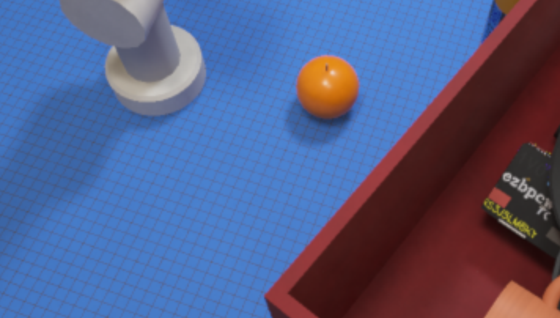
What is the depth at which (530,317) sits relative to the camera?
0.401 meters

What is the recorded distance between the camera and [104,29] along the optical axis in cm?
62.0

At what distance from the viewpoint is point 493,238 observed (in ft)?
2.080

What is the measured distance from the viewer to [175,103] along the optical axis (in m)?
0.718

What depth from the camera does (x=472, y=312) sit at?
60.3 centimetres

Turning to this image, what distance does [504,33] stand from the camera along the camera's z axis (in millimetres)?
480
